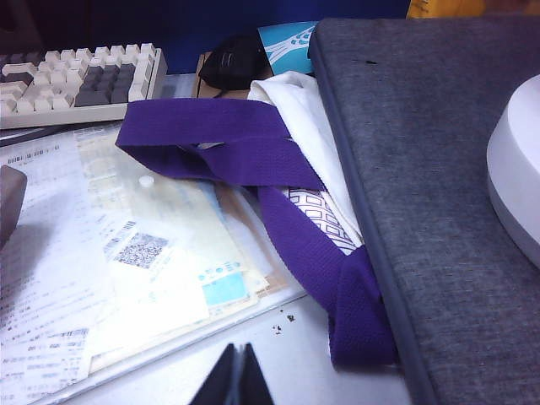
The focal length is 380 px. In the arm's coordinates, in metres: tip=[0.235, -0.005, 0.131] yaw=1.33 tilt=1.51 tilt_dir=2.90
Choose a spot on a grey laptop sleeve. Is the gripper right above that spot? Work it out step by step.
Grey laptop sleeve: pixel (440, 169)
Spot straight below the gripper: below the picture
Error right in the picture ≈ 0.110 m
Error up in the picture ≈ 0.161 m
Picture right, in the arm's axes = (cos(yaw), sin(yaw)) = (cos(1.33), sin(1.33)) = (0.238, 0.971)
Picture up, in the arm's axes = (-sin(yaw), cos(yaw)) = (-0.971, 0.238)
Move = error right × picture right + error up × picture up = 0.110 × (0.238, 0.971) + 0.161 × (-0.971, 0.238) = (-0.130, 0.145) m
Target = tip + move = (0.235, -0.005) + (-0.130, 0.145) = (0.105, 0.140) m
Distance to move = √((-0.130)² + 0.145²) = 0.195 m
Lined up (within 0.02 m)? 0.195 ≥ 0.02, so no
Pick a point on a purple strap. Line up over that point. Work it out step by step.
Purple strap: pixel (253, 169)
Spot straight below the gripper: below the picture
Error right in the picture ≈ -0.012 m
Error up in the picture ≈ 0.170 m
Picture right, in the arm's axes = (cos(yaw), sin(yaw)) = (cos(1.33), sin(1.33)) = (0.238, 0.971)
Picture up, in the arm's axes = (-sin(yaw), cos(yaw)) = (-0.971, 0.238)
Move = error right × picture right + error up × picture up = -0.012 × (0.238, 0.971) + 0.170 × (-0.971, 0.238) = (-0.168, 0.029) m
Target = tip + move = (0.235, -0.005) + (-0.168, 0.029) = (0.067, 0.024) m
Distance to move = √((-0.168)² + 0.029²) = 0.170 m
Lined up before the move (within 0.02 m)? 0.170 ≥ 0.02, so no
